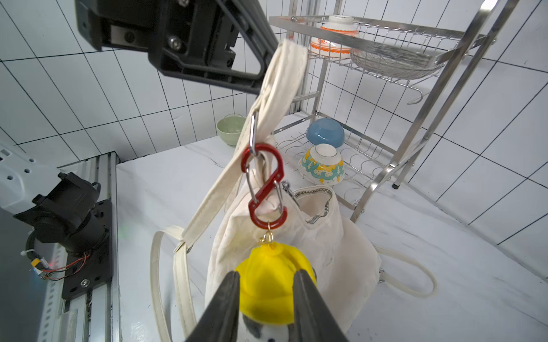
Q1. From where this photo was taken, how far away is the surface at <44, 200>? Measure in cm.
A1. 29.1 centimeters.

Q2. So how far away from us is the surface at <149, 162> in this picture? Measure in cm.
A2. 57.8 centimeters.

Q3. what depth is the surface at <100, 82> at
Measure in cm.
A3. 49.4 centimeters.

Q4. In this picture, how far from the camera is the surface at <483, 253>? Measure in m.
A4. 0.400 meters.

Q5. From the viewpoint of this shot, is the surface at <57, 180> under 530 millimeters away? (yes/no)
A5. Yes.

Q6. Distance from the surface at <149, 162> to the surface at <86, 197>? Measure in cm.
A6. 26.1 centimeters.

